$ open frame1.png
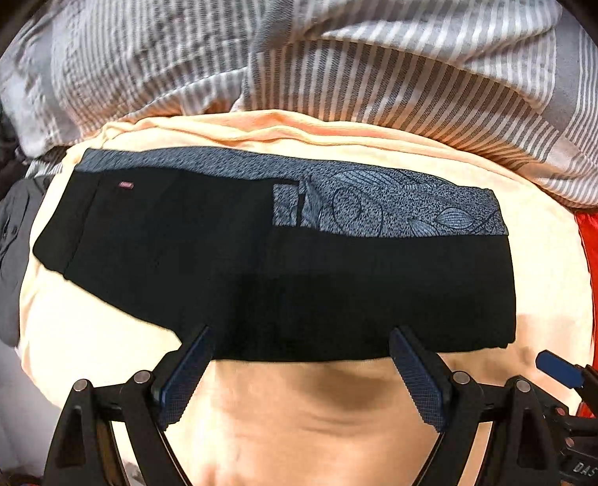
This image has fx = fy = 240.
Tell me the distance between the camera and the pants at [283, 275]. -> Its depth is about 20.1 centimeters.
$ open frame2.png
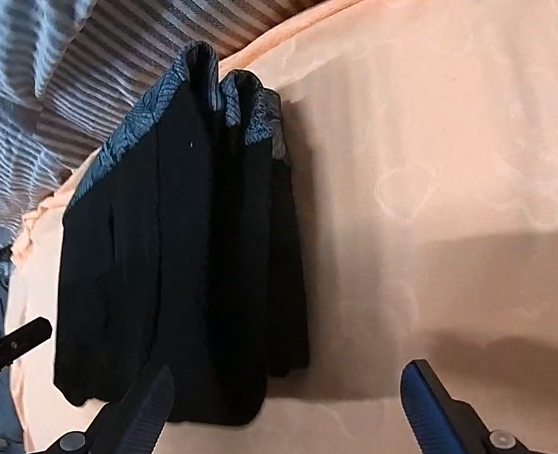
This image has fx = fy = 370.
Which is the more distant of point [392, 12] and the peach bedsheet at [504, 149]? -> The more distant is point [392, 12].
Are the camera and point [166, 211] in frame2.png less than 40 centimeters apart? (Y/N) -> Y
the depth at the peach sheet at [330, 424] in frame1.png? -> That's 16.4 centimeters.
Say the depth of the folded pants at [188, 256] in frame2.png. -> The depth is 15.3 centimeters.
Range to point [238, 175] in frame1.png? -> 23.5 centimeters or so.
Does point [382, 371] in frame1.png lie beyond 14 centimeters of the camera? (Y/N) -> Y
